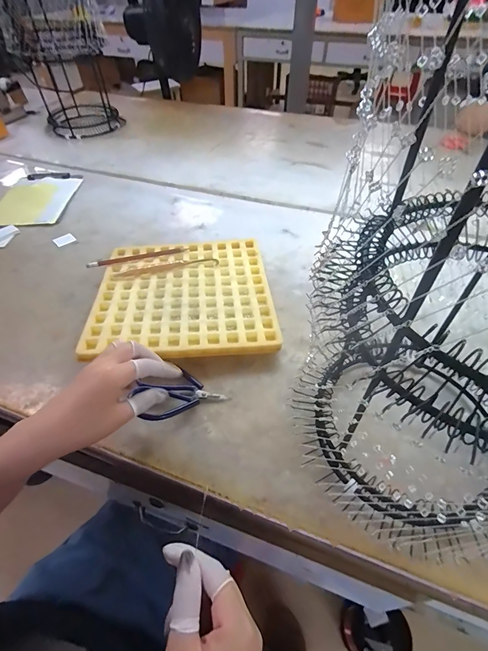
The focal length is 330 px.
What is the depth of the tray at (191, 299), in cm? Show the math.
Edge pixels: (76, 345), (281, 331)
Actual size ~ 31.1 cm
Apparent size = sqrt((281 - 76)**2 + (345 - 331)**2) = 205 px
Depth = focal length * actual size / apparent size = 330 * 31.1 / 205 = 50.1 cm
